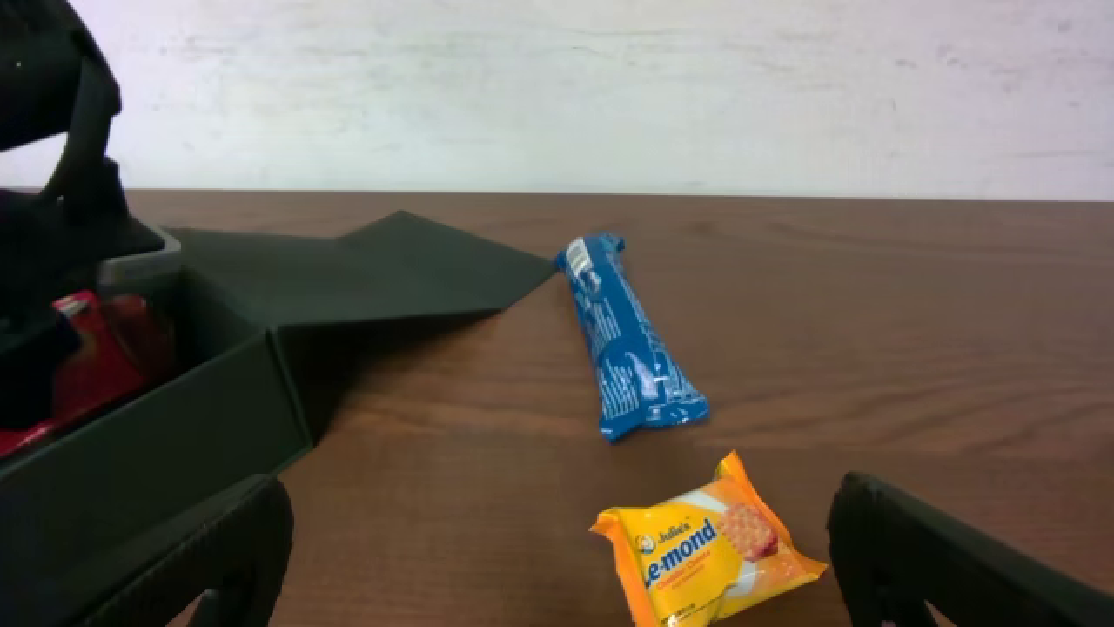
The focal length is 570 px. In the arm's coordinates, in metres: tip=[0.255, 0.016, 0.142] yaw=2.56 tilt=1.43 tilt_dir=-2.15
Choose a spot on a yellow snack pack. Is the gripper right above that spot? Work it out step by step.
Yellow snack pack: pixel (709, 558)
Going straight down, the gripper lands: below the image
Gap right in the image ≈ 0.059 m
Gap up in the image ≈ 0.080 m
Image right, in the arm's axes = (cos(yaw), sin(yaw)) = (cos(2.56), sin(2.56)) = (-0.836, 0.549)
Image up, in the arm's axes = (-sin(yaw), cos(yaw)) = (-0.549, -0.836)
Move = gap right · image right + gap up · image up = 0.059 · (-0.836, 0.549) + 0.080 · (-0.549, -0.836) = (-0.093, -0.034) m
New position = tip + move = (0.255, 0.016) + (-0.093, -0.034) = (0.162, -0.018) m
Distance to move = √((-0.093)² + (-0.034)²) = 0.099 m
Lined up (within 0.02 m)? 0.099 ≥ 0.02, so no
